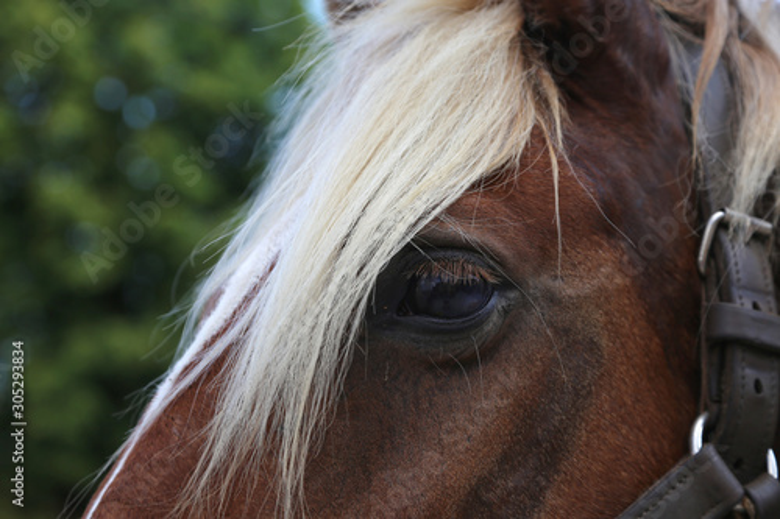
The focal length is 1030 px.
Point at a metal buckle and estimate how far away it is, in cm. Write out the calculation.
Location: (699, 444)
Edges: (691, 429), (776, 466)
Span in pixels = √((776 - 691)² + (466 - 429)²) = 93 px
True span ≈ 4.2 cm
Depth = focal length × true span / span in pixels = 1030 × 4.2 / 93 = 46.5 cm
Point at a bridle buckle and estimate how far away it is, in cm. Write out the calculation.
Location: (729, 218)
Edges: (699, 247), (760, 218)
Span in pixels = √((760 - 699)² + (247 - 218)²) = 68 px
True span ≈ 3.2 cm
Depth = focal length × true span / span in pixels = 1030 × 3.2 / 68 = 48.5 cm
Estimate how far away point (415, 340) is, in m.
0.467
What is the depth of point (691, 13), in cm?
58.4
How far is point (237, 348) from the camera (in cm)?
47.2
